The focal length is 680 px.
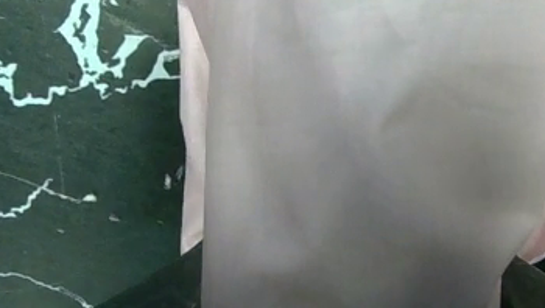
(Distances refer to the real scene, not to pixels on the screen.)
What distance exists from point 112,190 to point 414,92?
106 mm

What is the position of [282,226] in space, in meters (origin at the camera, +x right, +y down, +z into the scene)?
(0.001, 0.008, 0.072)

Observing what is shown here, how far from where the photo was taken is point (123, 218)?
6.39 inches

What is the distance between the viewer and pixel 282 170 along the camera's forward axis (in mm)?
71

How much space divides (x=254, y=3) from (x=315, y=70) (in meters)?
0.011

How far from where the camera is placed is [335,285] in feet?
0.234

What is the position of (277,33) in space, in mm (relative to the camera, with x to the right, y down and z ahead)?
(1, -12, 70)

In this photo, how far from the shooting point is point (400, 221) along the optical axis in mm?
70

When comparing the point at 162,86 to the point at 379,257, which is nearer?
the point at 379,257

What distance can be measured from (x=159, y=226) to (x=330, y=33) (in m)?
0.105

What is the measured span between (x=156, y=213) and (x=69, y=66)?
3.8 cm

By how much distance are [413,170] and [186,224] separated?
0.099 metres

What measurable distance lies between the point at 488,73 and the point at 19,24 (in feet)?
0.364

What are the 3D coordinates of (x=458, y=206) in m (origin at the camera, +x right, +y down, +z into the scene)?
(0.021, 0.006, 0.072)

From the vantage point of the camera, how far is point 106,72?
6.02 inches

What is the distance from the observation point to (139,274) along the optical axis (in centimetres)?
16.6

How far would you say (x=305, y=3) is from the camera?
0.068 m

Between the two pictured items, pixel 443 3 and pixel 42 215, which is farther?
pixel 42 215

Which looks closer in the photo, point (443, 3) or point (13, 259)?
point (443, 3)

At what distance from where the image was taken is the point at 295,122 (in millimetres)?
70

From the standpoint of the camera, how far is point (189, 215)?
0.529ft
